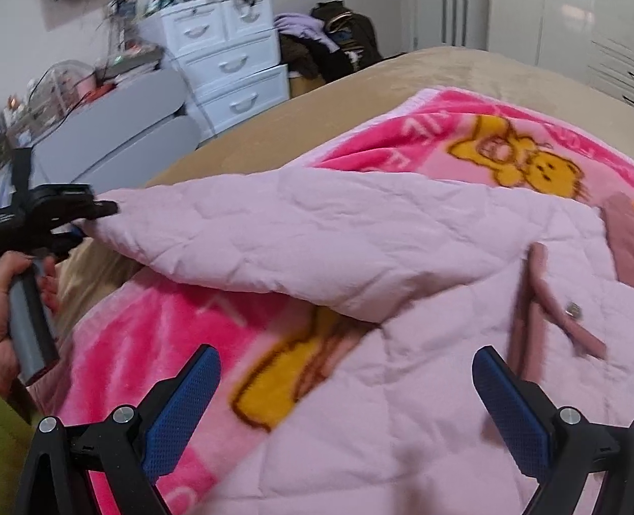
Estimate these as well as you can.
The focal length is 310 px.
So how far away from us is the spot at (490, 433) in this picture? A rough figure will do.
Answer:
0.14 m
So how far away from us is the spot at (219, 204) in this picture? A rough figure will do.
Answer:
0.31 m
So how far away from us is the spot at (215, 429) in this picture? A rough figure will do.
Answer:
0.19 m
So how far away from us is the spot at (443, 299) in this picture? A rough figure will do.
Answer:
0.20 m
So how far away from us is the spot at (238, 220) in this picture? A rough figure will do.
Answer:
0.28 m
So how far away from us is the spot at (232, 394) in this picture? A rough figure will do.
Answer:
0.21 m
